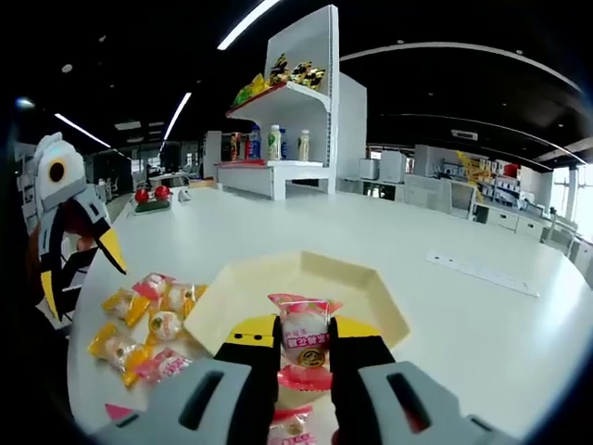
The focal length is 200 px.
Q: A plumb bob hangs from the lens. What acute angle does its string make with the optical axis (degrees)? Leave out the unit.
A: 72
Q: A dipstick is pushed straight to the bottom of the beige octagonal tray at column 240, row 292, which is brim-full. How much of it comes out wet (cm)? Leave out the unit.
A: 2.6
